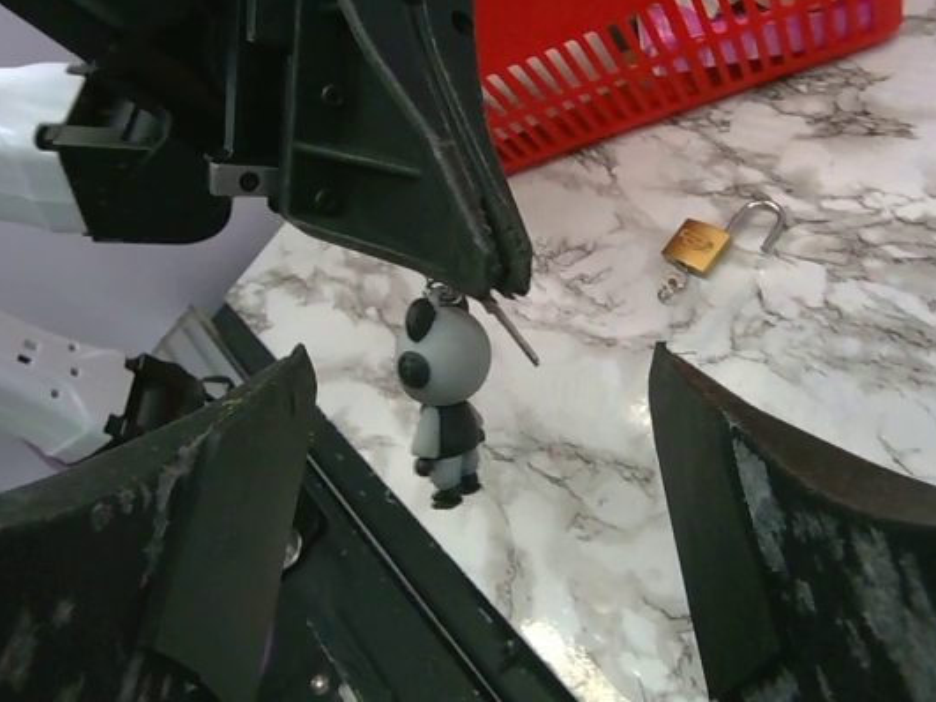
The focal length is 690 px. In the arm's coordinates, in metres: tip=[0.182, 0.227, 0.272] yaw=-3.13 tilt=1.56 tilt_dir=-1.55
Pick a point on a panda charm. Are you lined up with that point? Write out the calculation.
Panda charm: pixel (443, 385)
Where the gripper would land if lowered vertically: (777, 623)
Gap right in the picture ~ -0.023 m
Gap up in the picture ~ 0.012 m
Picture right, in the arm's axes = (cos(yaw), sin(yaw)) = (cos(-3.13), sin(-3.13)) = (-1.000, -0.012)
Picture up, in the arm's axes = (-sin(yaw), cos(yaw)) = (0.012, -1.000)
Move = gap right * picture right + gap up * picture up = -0.023 * (-1.000, -0.012) + 0.012 * (0.012, -1.000) = (0.023, -0.012) m
New position = tip + move = (0.182, 0.227) + (0.023, -0.012) = (0.205, 0.215) m
Length of the move = sqrt(0.023**2 + (-0.012)**2) = 0.026 m
Lined up (within 0.02 m)? 0.026 >= 0.02, so no
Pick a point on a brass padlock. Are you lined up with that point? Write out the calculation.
Brass padlock: pixel (702, 244)
Where the gripper would land if lowered vertically: (777, 623)
Gap right in the picture ~ 0.011 m, ignoring height (the point only appears left of the landing spot because of the viewpoint)
Gap up in the picture ~ 0.222 m
Picture right, in the arm's axes = (cos(yaw), sin(yaw)) = (cos(-3.13), sin(-3.13)) = (-1.000, -0.012)
Picture up, in the arm's axes = (-sin(yaw), cos(yaw)) = (0.012, -1.000)
Move = gap right * picture right + gap up * picture up = 0.011 * (-1.000, -0.012) + 0.222 * (0.012, -1.000) = (-0.008, -0.222) m
New position = tip + move = (0.182, 0.227) + (-0.008, -0.222) = (0.174, 0.005) m
Length of the move = sqrt((-0.008)**2 + (-0.222)**2) = 0.222 m
Lined up (within 0.02 m)? 0.222 >= 0.02, so no
